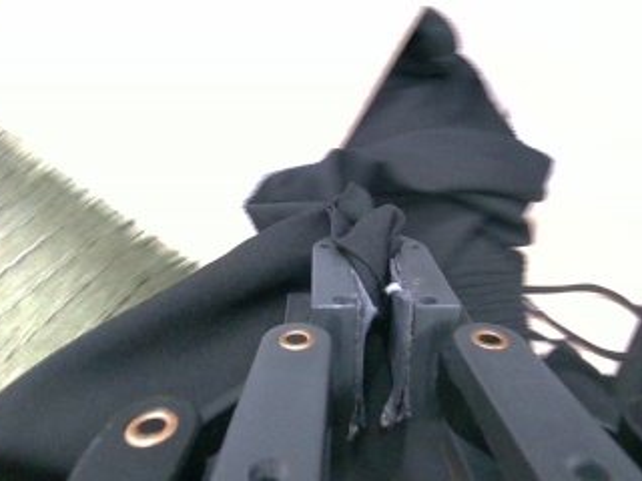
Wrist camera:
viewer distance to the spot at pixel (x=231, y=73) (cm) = 36
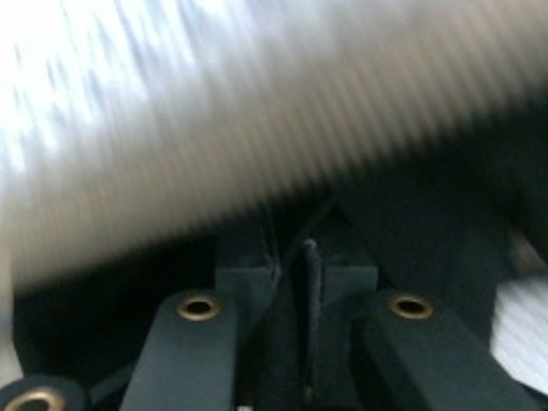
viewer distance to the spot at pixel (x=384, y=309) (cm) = 8
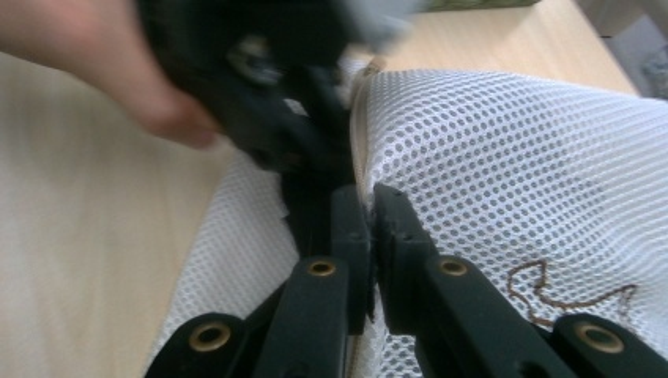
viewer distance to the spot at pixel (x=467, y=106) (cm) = 14
